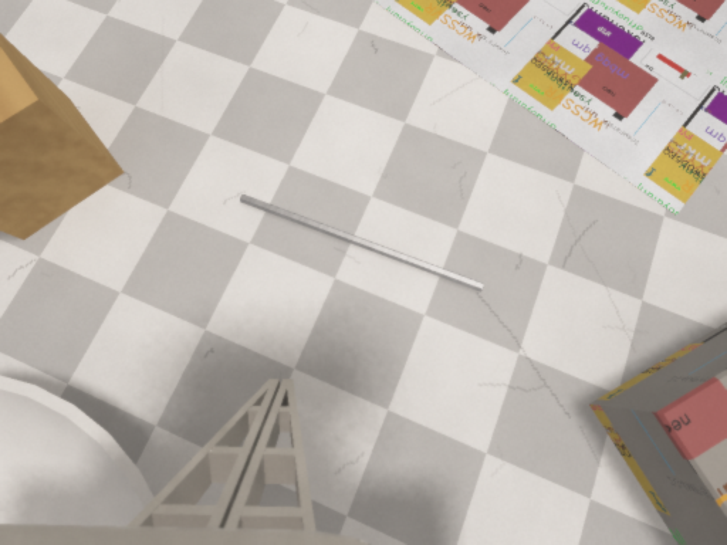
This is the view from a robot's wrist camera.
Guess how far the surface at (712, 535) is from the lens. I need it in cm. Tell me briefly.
Estimated at 9.7 centimeters.
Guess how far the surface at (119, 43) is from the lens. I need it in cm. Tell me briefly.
Estimated at 15.7 centimeters.
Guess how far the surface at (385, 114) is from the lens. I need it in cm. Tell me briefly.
Estimated at 14.9 centimeters.
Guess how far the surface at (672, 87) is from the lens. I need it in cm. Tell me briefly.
Estimated at 15.0 centimeters.
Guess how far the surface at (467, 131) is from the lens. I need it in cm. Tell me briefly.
Estimated at 14.7 centimeters.
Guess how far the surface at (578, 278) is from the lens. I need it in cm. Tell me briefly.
Estimated at 13.3 centimeters.
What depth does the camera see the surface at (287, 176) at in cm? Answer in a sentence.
I'd say 14.3 centimeters.
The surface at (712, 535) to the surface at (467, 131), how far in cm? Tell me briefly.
About 13.0 centimeters apart.
